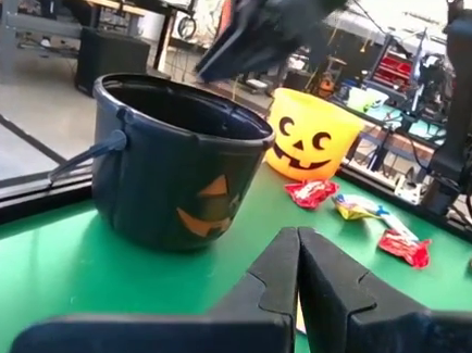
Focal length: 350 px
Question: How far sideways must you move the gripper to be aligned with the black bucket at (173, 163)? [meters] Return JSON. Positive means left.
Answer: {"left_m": 0.085}

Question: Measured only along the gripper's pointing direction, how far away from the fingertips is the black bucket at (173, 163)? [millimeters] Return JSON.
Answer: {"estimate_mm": 169}

